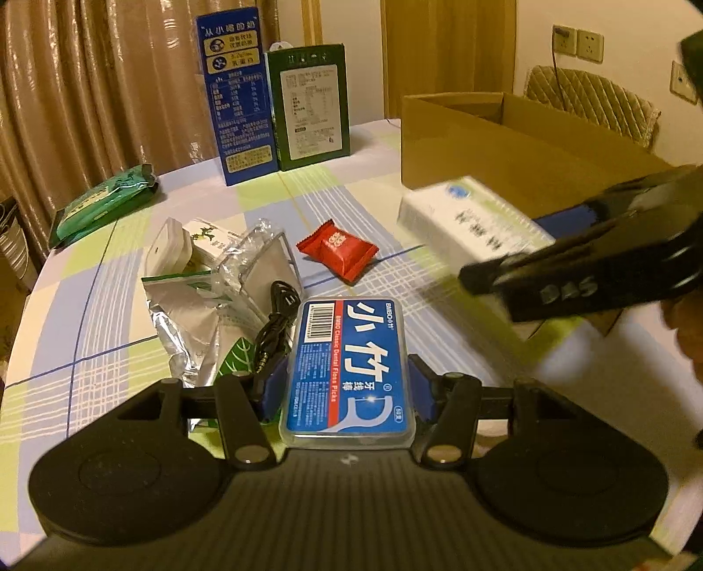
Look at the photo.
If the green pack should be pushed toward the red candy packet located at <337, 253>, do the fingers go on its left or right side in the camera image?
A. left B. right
A
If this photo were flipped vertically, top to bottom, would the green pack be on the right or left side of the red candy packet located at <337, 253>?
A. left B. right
A
